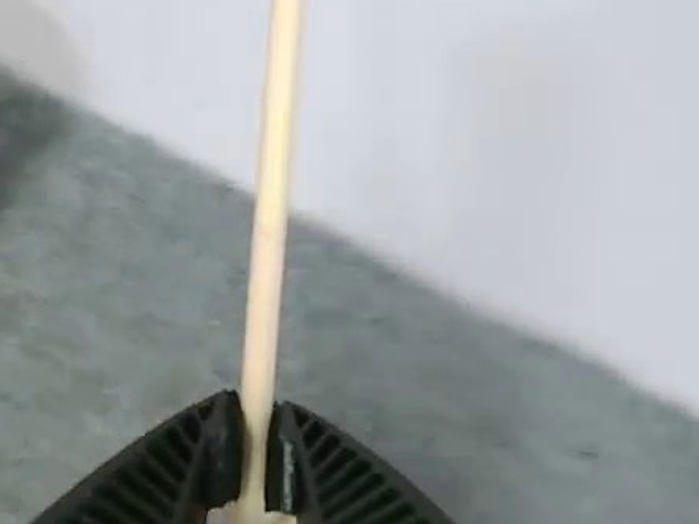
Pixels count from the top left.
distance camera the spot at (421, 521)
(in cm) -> 9.5 centimeters.
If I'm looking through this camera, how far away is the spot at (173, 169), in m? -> 0.265 meters.
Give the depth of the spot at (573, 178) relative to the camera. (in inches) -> 10.1 inches.
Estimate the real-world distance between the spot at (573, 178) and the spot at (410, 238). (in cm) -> 6.3 centimeters.
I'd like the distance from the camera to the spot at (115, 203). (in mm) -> 249 millimeters.
